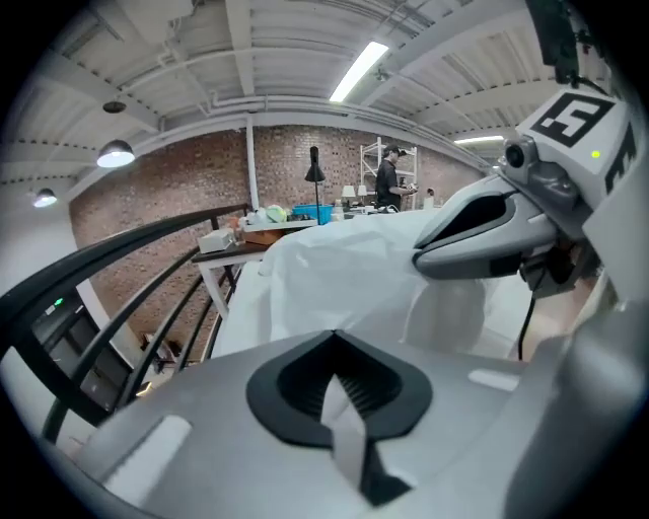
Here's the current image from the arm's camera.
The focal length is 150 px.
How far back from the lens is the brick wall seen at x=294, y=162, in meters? 2.544 m
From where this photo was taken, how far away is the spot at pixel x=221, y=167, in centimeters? 218.1 cm
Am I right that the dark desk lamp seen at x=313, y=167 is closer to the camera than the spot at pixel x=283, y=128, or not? yep
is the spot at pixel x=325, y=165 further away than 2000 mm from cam yep
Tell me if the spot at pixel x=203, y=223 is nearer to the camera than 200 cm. nope
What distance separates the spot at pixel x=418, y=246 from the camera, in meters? 0.121 m
